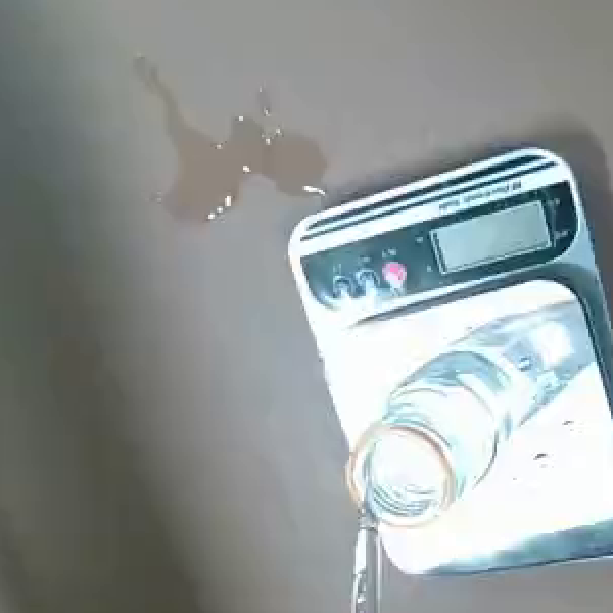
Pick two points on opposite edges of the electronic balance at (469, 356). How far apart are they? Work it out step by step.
Physical size ≈ 19.6 cm
Endpoints: (423, 181), (524, 564)
Size in pixels = √((524 − 423)² + (564 − 181)²) = 396 px
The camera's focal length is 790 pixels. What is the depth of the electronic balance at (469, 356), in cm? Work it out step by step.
Depth = focal length × physical size / size in pixels = 790 × 19.6 / 396 = 39.1 cm
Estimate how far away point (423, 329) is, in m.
0.382
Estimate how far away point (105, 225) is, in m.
0.455
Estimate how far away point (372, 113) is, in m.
0.385
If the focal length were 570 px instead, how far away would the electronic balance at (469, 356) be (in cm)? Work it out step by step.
Depth = focal length × physical size / size in pixels = 570 × 19.6 / 396 = 28.2 cm
